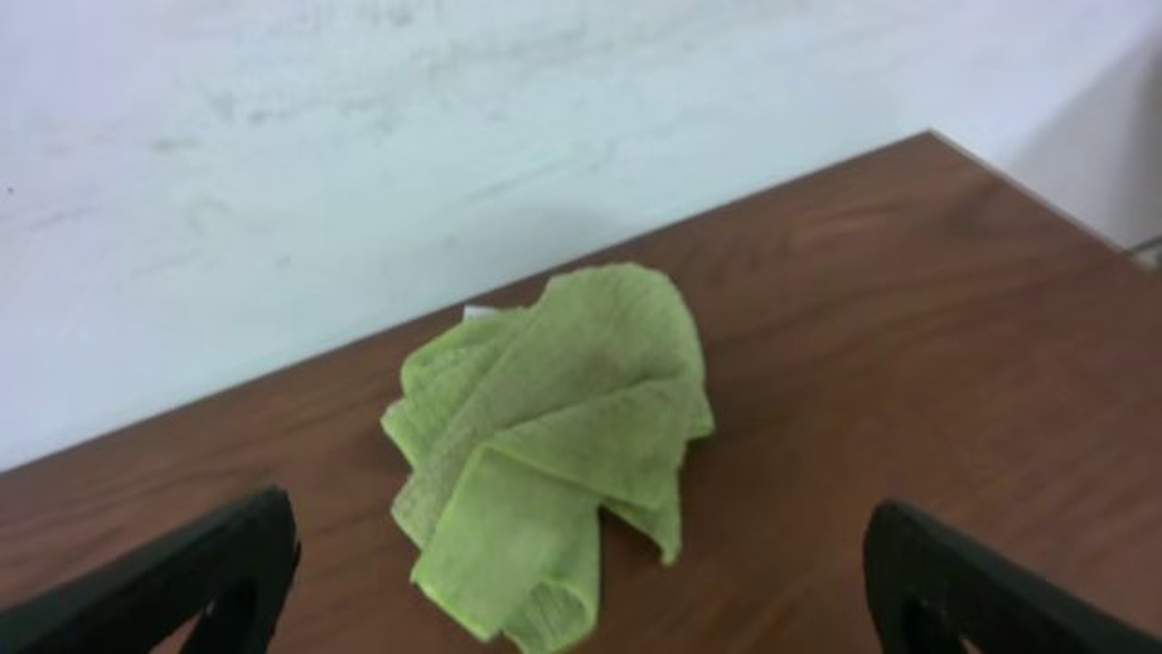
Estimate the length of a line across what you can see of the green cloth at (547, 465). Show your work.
Physical size ≈ 16.2 cm
Edge pixels: (393, 507), (712, 422)
Size in the image = √((712 - 393)² + (507 - 422)²) = 330 px
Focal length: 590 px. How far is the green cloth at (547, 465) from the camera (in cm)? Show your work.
Depth = focal length · physical size / size in the image = 590 · 16.2 / 330 = 29.0 cm
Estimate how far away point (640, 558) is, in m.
0.264
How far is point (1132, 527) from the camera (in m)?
0.254
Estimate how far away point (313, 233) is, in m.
0.328
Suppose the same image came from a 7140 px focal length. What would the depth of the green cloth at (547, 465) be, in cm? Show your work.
Depth = focal length · physical size / size in the image = 7140 · 16.2 / 330 = 350.5 cm
